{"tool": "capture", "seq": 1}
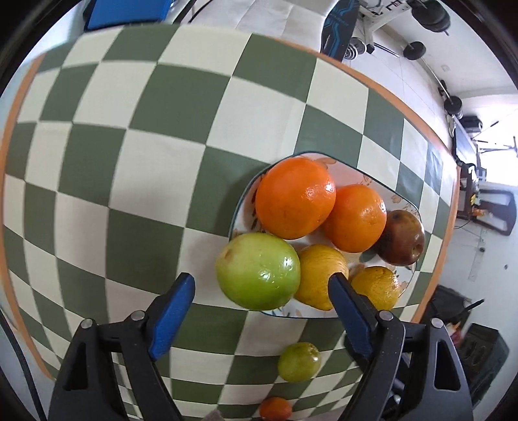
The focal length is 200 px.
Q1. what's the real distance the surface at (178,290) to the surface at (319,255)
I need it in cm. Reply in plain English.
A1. The surface at (178,290) and the surface at (319,255) are 11.1 cm apart.

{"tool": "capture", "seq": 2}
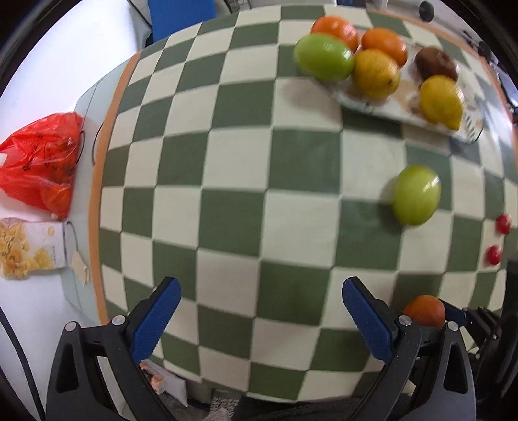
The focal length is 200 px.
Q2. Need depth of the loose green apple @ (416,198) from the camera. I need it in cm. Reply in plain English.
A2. The camera is separated from the loose green apple @ (416,198) by 13.8 cm.

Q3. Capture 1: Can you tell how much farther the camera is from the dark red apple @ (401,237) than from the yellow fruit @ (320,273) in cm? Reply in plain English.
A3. Subtracting the depth of the yellow fruit @ (320,273) from that of the dark red apple @ (401,237) gives 2.7 cm.

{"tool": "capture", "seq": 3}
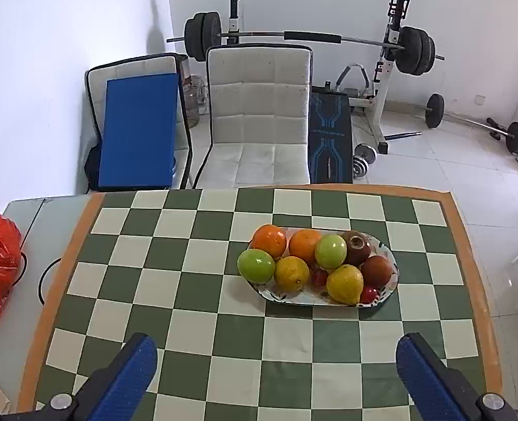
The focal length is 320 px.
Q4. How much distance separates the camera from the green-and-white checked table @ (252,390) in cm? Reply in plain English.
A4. The distance between the lens and the green-and-white checked table @ (252,390) is 42.9 cm.

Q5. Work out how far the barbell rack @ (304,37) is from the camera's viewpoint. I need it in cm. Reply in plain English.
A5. The range from the camera to the barbell rack @ (304,37) is 170.9 cm.

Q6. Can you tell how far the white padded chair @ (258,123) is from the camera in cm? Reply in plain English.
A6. From the lens, the white padded chair @ (258,123) is about 129.0 cm away.

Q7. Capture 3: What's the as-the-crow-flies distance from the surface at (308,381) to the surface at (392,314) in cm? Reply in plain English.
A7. The distance separating the surface at (308,381) and the surface at (392,314) is roughly 19.5 cm.

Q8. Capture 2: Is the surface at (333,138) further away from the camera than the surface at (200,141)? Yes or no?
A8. No.

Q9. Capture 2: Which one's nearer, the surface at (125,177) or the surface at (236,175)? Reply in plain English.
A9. Looking at the surface at (125,177) and the surface at (236,175), what sits nearer the lens is the surface at (236,175).

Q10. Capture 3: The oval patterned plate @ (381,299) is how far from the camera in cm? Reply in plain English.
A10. The camera depth at the oval patterned plate @ (381,299) is 49.6 cm.

